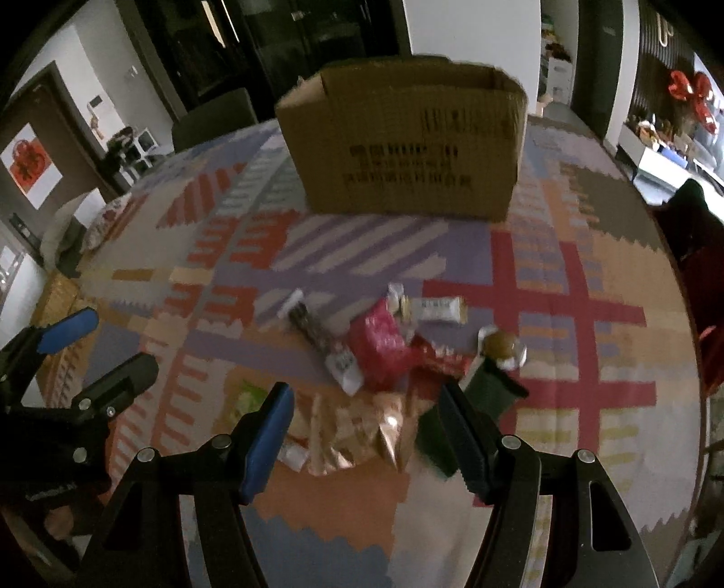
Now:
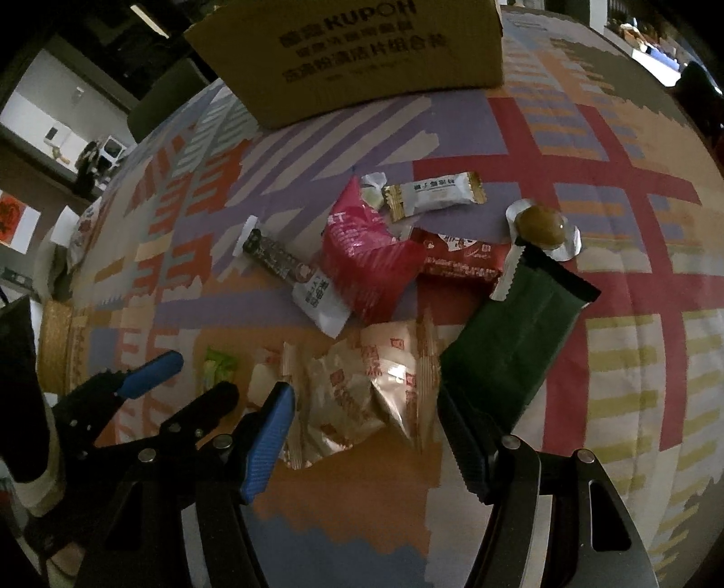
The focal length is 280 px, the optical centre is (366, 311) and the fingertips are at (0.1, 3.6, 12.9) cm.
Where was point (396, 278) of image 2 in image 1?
[400, 368]
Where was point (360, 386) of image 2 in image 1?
[371, 427]
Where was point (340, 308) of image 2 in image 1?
[359, 378]
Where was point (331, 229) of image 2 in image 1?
[366, 328]
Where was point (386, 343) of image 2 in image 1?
[388, 405]
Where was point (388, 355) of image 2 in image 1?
[388, 412]
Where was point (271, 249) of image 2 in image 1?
[313, 323]
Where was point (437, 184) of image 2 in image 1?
[437, 305]
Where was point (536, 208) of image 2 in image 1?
[499, 333]
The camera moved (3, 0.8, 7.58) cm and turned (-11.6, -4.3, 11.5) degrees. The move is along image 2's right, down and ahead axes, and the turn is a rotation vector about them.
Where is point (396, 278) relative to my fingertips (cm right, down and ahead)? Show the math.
Match in image 1: (400, 368)
Lens distortion: small
Without the rotation = (400, 368) rotated by (11.6, 4.3, -11.5) degrees = (426, 301)
Shift in x = 426 - 396 = 30 px
Pixels from centre = 426 - 366 = 60 px
Depth = (focal length × move right - pixels from centre × move ahead) / shift = (280 × 3 - 60 × 7.58) / 30 = (840 - 454.8) / 30 = 385.2 / 30 = 12.8 cm
Right of the camera = (x - centre x) × depth / focal length = (396 - 366) × 12.8 / 280 = 1.4 cm
Down from the camera = (y - centre y) × depth / focal length = (278 - 311) × 12.8 / 280 = -1.5 cm
Offset = (right, down, depth) - fingertips = (1.4, -1.5, 12.8) - (0.1, 3.6, 12.9) = (1.3, -5.1, -0.1) cm
If I closed now, would that point be between the fingertips? no
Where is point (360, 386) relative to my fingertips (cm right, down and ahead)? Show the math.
Match in image 1: (371, 427)
Lens distortion: small
Without the rotation = (371, 427) rotated by (11.6, 4.3, -11.5) degrees = (407, 361)
Shift in x = 407 - 360 = 47 px
Pixels from centre = 407 - 366 = 41 px
Depth = (focal length × move right - pixels from centre × move ahead) / shift = (280 × 3 - 41 × 7.58) / 47 = (840 - 310.78) / 47 = 529.22 / 47 = 11.3 cm
Right of the camera = (x - centre x) × depth / focal length = (360 - 366) × 11.3 / 280 = -0.2 cm
Down from the camera = (y - centre y) × depth / focal length = (386 - 311) × 11.3 / 280 = 3.0 cm
Offset = (right, down, depth) - fingertips = (-0.2, 3.0, 11.3) - (0.1, 3.6, 12.9) = (-0.3, -0.6, -1.6) cm
If I closed now, would that point be between the fingertips? yes
